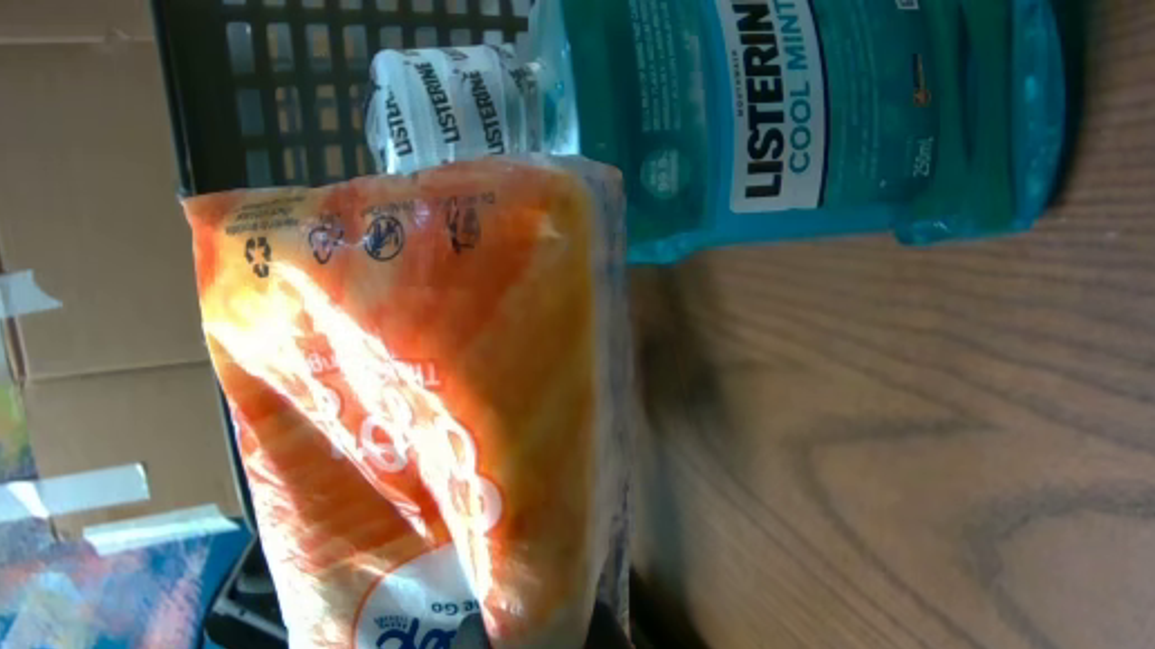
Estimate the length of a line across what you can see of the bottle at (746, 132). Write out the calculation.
Actual size ≈ 16.9 cm
Edges: (368, 132), (1062, 132)
Size in pixels = 1062 − 368 = 694 px
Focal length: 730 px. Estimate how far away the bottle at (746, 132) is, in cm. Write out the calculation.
Depth = focal length × actual size / size in pixels = 730 × 16.9 / 694 = 17.8 cm
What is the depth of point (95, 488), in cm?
93.0
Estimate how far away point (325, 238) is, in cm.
8.2
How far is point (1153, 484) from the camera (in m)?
0.17
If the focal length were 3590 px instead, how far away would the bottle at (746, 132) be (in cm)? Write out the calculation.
Depth = focal length × actual size / size in pixels = 3590 × 16.9 / 694 = 87.4 cm
